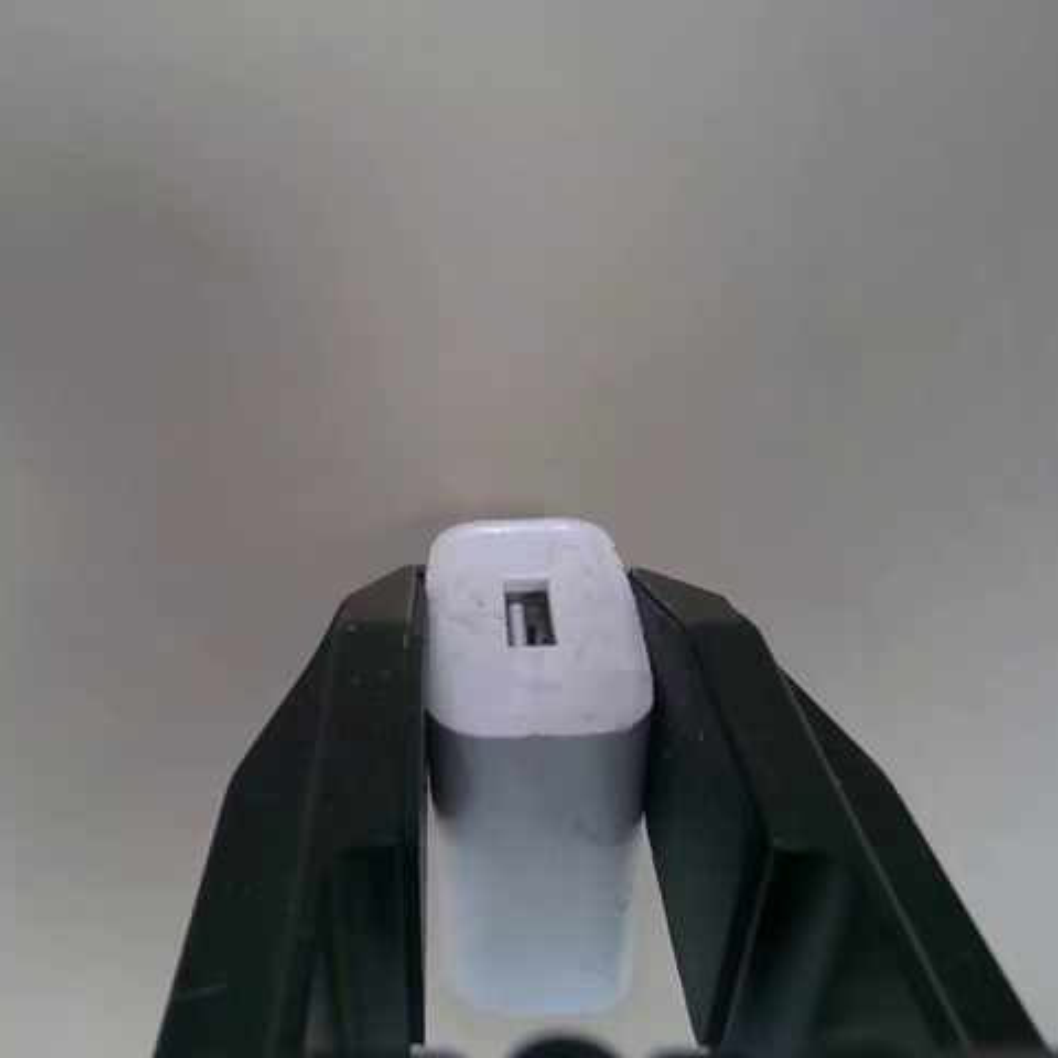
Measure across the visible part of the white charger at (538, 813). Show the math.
Real size ≈ 5.5 cm
Edges: (538, 521), (538, 1015)
Apparent size = 1015 - 521 = 494 px
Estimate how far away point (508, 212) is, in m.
0.093
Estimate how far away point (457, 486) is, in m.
0.106
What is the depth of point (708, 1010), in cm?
6.8
